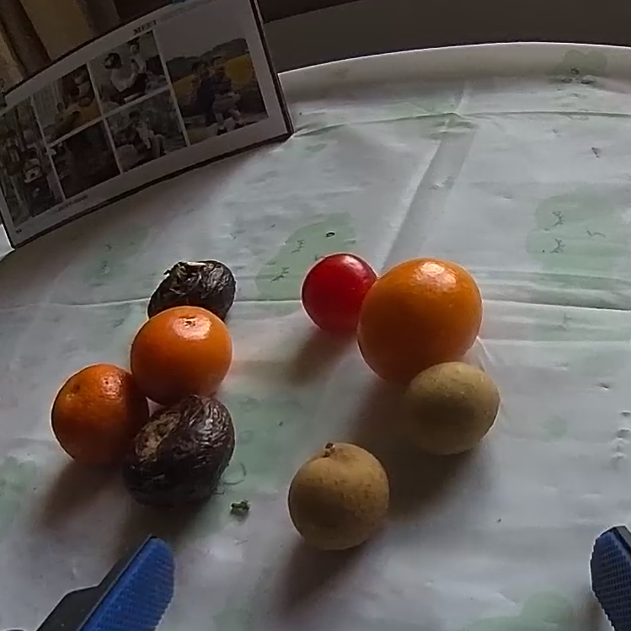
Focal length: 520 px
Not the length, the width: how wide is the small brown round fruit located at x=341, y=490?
0.028 metres or so.

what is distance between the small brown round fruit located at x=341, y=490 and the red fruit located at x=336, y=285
Looks like 0.085 metres.

